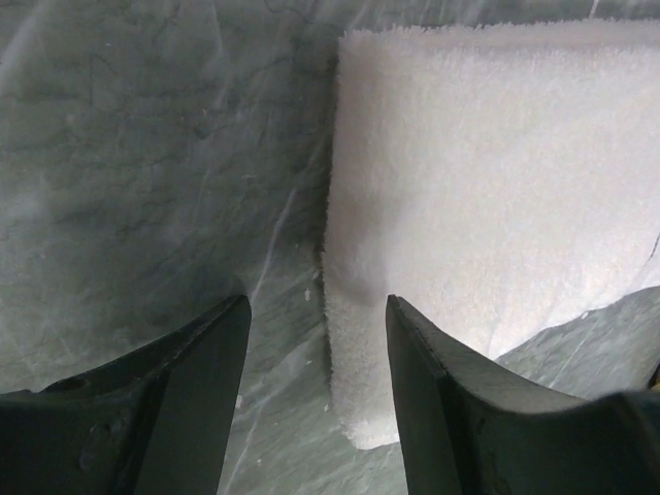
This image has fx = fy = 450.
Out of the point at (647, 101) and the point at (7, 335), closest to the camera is the point at (7, 335).
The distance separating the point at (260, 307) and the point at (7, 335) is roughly seven centimetres.
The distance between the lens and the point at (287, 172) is fourteen centimetres.
